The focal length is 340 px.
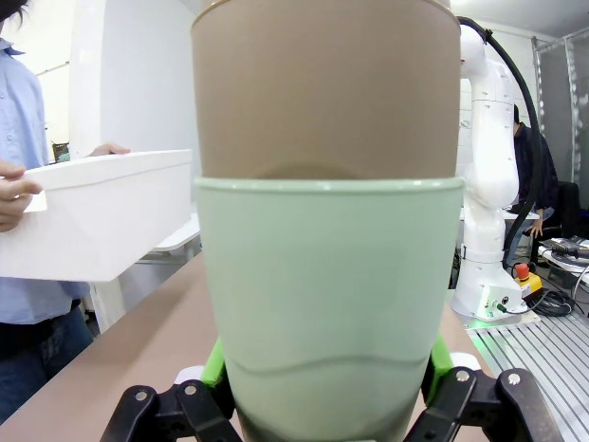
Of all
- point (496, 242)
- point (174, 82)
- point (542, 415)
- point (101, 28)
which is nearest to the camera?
point (542, 415)

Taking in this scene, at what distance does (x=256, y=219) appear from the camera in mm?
68

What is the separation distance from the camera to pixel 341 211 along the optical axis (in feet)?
0.209

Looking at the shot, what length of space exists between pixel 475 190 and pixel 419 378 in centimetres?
75.7

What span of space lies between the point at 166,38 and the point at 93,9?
943 millimetres

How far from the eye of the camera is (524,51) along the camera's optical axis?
3224mm

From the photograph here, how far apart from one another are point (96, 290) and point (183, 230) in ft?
3.319

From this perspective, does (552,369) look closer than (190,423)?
No

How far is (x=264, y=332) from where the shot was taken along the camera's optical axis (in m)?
0.077

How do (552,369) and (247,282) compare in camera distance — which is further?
(552,369)

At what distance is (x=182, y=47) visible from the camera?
9.079ft

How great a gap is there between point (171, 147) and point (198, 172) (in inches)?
22.12

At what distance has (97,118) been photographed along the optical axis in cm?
166.6

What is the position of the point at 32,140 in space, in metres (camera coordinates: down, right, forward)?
(-0.162, -0.518, 0.529)

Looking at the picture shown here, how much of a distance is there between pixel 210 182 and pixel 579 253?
4.022 ft

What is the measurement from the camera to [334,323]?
7.2cm

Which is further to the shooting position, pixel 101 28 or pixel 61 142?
pixel 61 142

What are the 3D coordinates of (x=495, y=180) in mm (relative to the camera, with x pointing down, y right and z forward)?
(-90, 442, 665)

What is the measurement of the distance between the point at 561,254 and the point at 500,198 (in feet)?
1.615

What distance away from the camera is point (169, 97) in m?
2.586

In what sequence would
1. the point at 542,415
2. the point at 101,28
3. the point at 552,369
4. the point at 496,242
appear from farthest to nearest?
the point at 101,28 → the point at 496,242 → the point at 552,369 → the point at 542,415

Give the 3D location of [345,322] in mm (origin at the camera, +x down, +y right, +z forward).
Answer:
(22, 11, 72)

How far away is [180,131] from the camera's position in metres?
2.834
